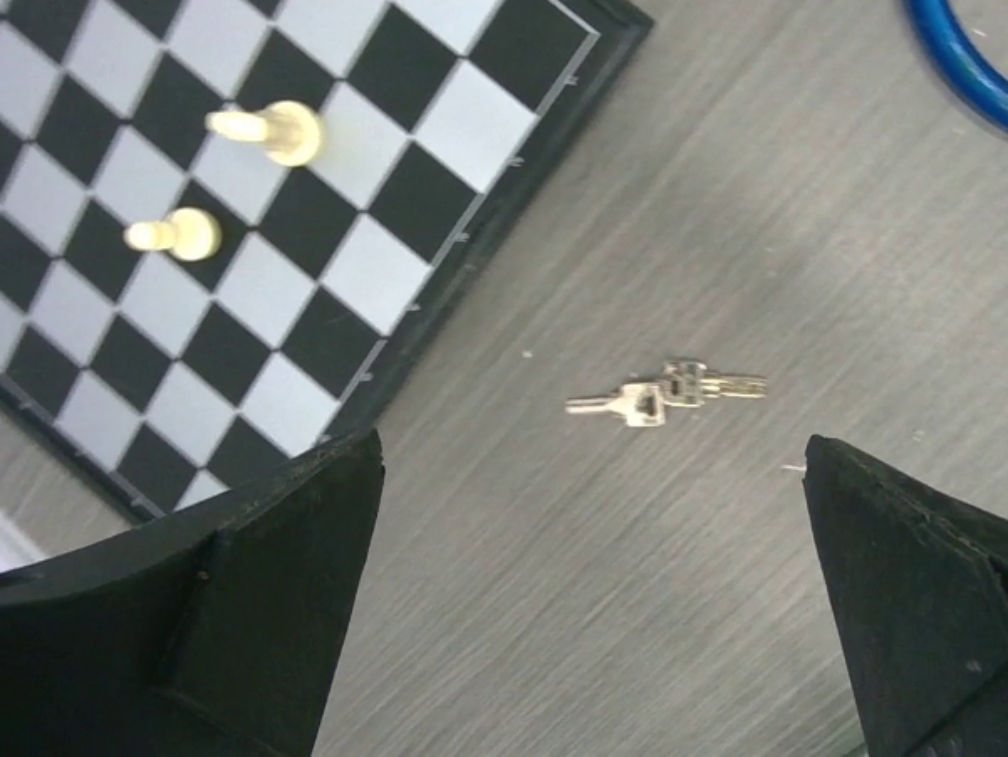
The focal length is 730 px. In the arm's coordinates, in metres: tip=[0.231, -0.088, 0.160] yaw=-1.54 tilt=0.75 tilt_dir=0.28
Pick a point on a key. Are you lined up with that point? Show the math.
Key: pixel (636, 403)
Where the gripper would land if lowered vertically: (676, 348)
Error right in the picture ≈ -0.016 m
Error up in the picture ≈ -0.023 m
Picture right, in the arm's axes = (cos(yaw), sin(yaw)) = (cos(-1.54), sin(-1.54)) = (0.031, -1.000)
Picture up, in the arm's axes = (-sin(yaw), cos(yaw)) = (1.000, 0.031)
Move = error right × picture right + error up × picture up = -0.016 × (0.031, -1.000) + (-0.023) × (1.000, 0.031) = (-0.023, 0.015) m
Goal = tip + move = (0.231, -0.088) + (-0.023, 0.015) = (0.208, -0.073) m
Distance to move = √((-0.023)² + 0.015²) = 0.027 m
Lined up (within 0.02 m)? 0.027 ≥ 0.02, so no
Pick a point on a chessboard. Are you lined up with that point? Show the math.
Chessboard: pixel (176, 366)
Where the gripper would land if lowered vertically: (676, 348)
Error right in the picture ≈ -0.216 m
Error up in the picture ≈ -0.011 m
Picture right, in the arm's axes = (cos(yaw), sin(yaw)) = (cos(-1.54), sin(-1.54)) = (0.031, -1.000)
Picture up, in the arm's axes = (-sin(yaw), cos(yaw)) = (1.000, 0.031)
Move = error right × picture right + error up × picture up = -0.216 × (0.031, -1.000) + (-0.011) × (1.000, 0.031) = (-0.018, 0.216) m
Goal = tip + move = (0.231, -0.088) + (-0.018, 0.216) = (0.213, 0.128) m
Distance to move = √((-0.018)² + 0.216²) = 0.217 m
Lined up (within 0.02 m)? 0.217 ≥ 0.02, so no
